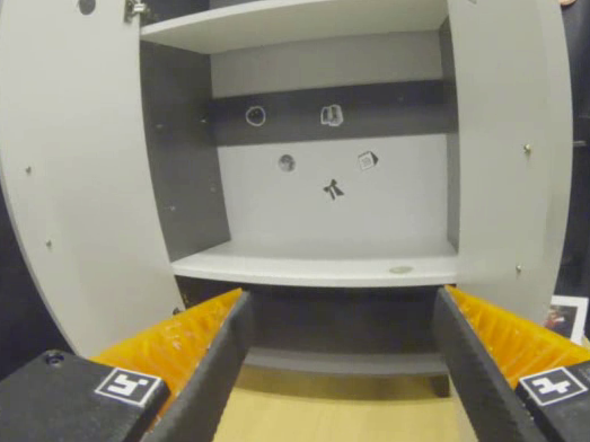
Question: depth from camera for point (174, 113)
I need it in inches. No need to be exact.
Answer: About 25 inches.

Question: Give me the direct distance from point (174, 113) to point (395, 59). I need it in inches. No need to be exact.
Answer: About 18 inches.

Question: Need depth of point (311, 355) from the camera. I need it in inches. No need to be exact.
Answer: About 30 inches.

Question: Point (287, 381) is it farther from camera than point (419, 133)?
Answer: Yes.

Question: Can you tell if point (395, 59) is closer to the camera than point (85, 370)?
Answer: No.

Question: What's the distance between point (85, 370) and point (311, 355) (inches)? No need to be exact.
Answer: About 29 inches.

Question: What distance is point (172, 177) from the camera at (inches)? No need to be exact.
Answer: About 25 inches.

